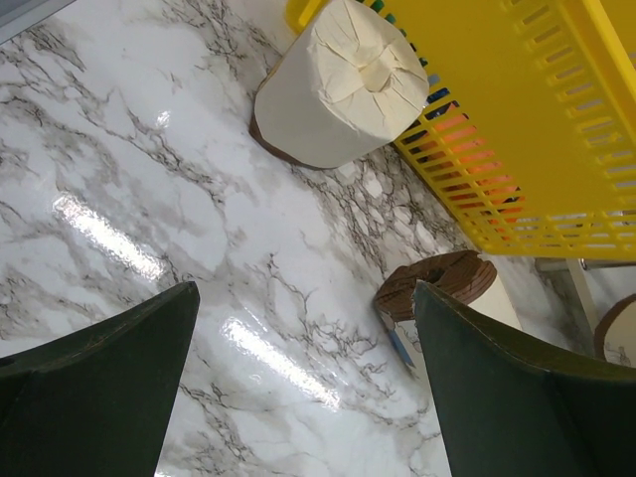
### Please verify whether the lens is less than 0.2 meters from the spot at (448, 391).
Yes

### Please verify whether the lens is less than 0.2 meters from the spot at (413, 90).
No

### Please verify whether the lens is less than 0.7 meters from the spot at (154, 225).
Yes

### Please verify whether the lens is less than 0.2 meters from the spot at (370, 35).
No

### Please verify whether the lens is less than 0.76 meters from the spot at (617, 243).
Yes

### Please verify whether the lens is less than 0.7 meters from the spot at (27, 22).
Yes

